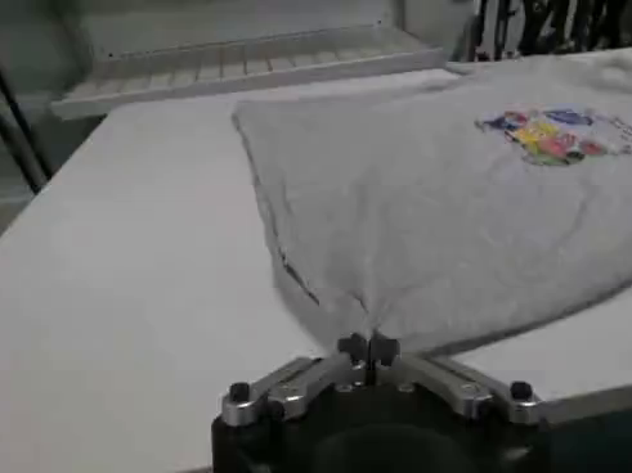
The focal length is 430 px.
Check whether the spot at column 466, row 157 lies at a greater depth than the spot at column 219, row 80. No
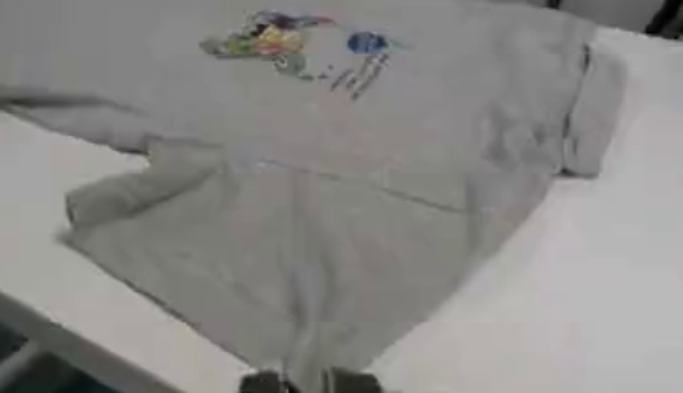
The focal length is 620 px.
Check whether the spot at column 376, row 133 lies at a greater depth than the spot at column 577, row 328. Yes
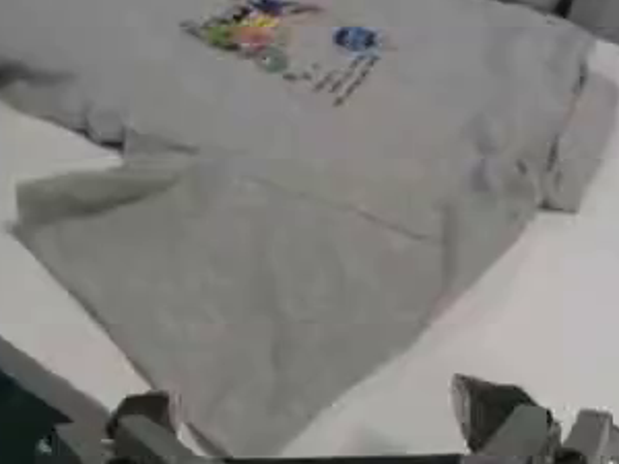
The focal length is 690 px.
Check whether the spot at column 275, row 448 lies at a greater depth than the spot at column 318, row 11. No
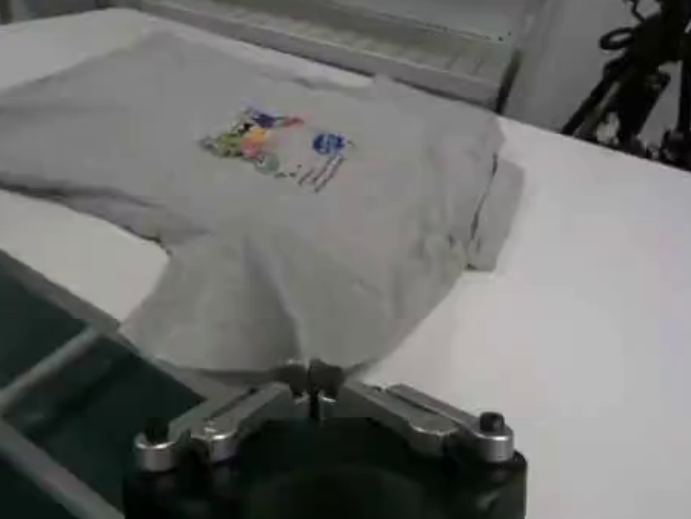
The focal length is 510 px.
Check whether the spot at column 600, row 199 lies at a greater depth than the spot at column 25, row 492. No
